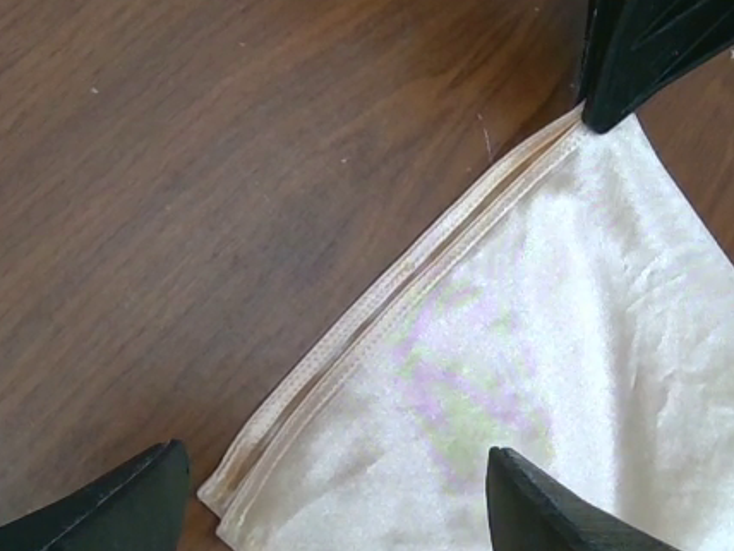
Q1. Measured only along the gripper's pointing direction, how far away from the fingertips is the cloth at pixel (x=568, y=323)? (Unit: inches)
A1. 4.9 in.

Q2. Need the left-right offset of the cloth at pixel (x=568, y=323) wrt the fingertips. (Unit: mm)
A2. 96 mm to the right.

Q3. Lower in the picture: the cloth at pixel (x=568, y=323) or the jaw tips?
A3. The jaw tips.

